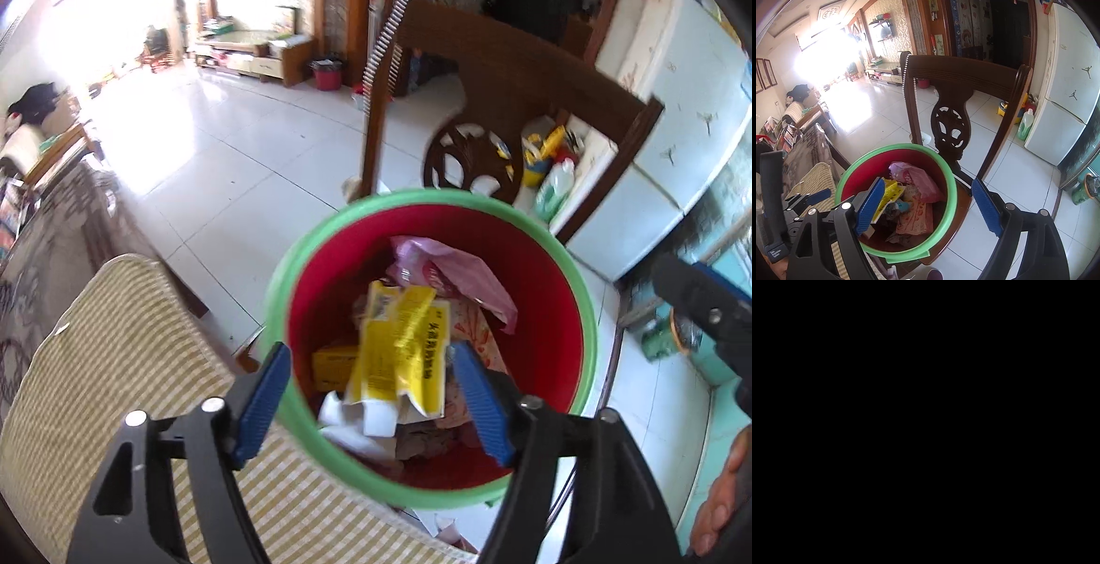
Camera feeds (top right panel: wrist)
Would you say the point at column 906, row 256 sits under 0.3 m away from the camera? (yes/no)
yes

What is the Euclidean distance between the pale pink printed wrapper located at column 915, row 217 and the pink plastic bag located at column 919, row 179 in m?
The distance of the pale pink printed wrapper located at column 915, row 217 from the pink plastic bag located at column 919, row 179 is about 0.092 m.

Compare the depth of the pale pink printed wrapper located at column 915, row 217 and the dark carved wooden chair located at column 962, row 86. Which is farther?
From the camera's viewpoint, the farther of the pale pink printed wrapper located at column 915, row 217 and the dark carved wooden chair located at column 962, row 86 is the dark carved wooden chair.

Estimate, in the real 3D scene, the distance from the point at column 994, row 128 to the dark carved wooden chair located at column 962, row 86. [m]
The actual distance between the point at column 994, row 128 and the dark carved wooden chair located at column 962, row 86 is close to 1.255 m.

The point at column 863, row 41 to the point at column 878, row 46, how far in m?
From the point at column 863, row 41 to the point at column 878, row 46 it is 0.844 m.

